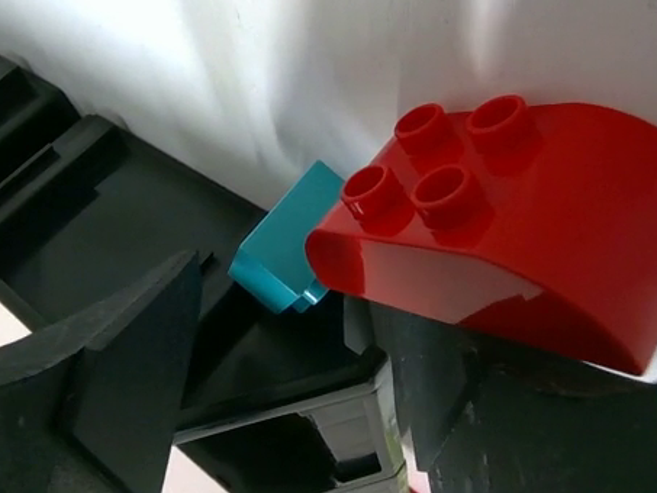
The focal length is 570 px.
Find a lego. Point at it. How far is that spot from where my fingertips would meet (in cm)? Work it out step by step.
Where the fingertips would meet: at (294, 266), depth ≈ 14.9 cm
Lego: at (547, 226), depth ≈ 7.2 cm
Forward = object depth - fingertip depth = 7.2 - 14.9 = -7.7 cm
Right of the fingertips ≈ 3.5 cm
Down from the fingertips ≈ -1.5 cm
Straight-line distance = √(forward² + right² + down²) = √((-7.7)² + 3.5² + (-1.5)²) = 8.6 cm
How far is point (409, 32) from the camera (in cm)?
9.5
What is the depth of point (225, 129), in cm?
17.2
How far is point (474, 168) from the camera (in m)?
0.085
